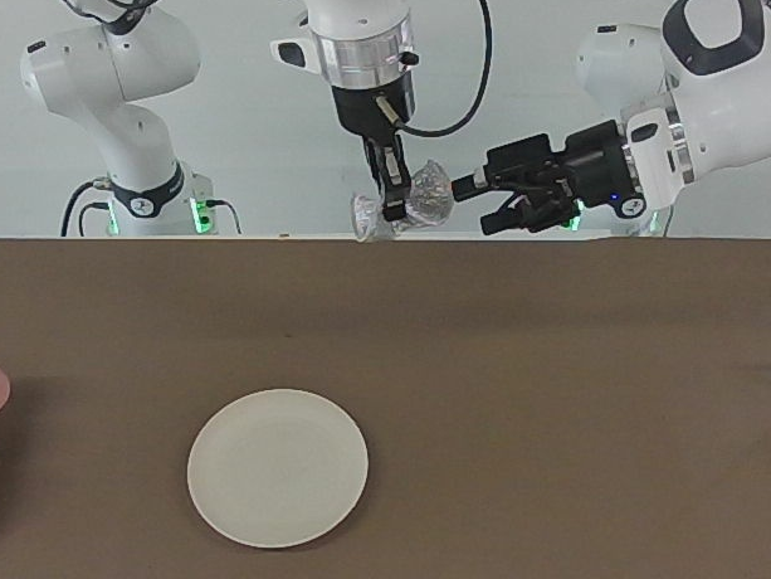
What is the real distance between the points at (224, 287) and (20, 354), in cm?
30.3
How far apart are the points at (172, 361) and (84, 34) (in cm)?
47.2
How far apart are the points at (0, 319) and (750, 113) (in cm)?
100.9
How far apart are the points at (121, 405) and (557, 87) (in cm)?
124.4
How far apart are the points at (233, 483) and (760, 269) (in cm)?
87.4
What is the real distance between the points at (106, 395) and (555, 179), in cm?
66.5
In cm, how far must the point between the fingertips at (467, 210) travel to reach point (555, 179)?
9.9
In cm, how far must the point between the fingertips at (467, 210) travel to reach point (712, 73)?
25.5
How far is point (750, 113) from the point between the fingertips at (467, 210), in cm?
27.3
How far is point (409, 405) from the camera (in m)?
1.06
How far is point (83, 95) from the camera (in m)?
1.10
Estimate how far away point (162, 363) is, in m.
1.09
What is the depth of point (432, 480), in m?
0.99
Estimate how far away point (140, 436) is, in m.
1.02
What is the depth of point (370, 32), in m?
0.63
